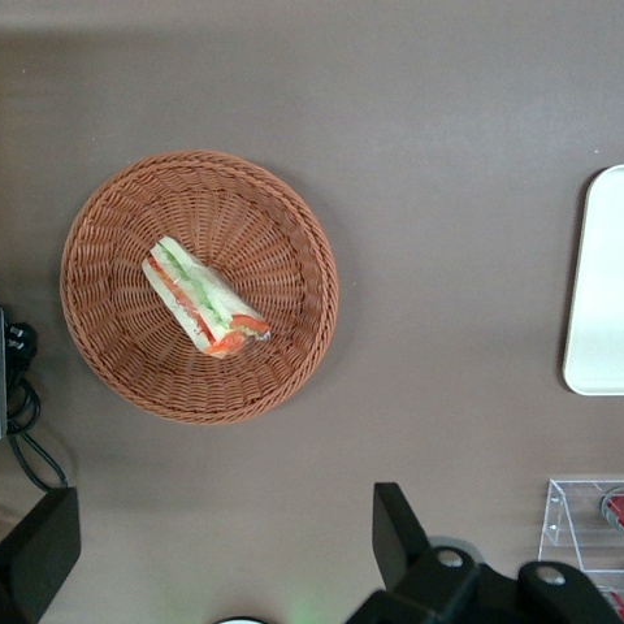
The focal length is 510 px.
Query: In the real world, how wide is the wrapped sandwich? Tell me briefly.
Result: Probably around 6.2 centimeters.
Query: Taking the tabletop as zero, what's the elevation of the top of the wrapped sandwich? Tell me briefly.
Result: Its top is 13.1 centimeters up.
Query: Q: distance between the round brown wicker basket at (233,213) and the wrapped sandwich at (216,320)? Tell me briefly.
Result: Just about 14.0 centimeters.
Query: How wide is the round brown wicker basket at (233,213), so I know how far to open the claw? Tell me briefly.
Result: 28.9 centimeters wide.
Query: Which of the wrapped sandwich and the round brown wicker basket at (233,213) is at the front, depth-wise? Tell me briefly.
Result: The wrapped sandwich is the nearer one.
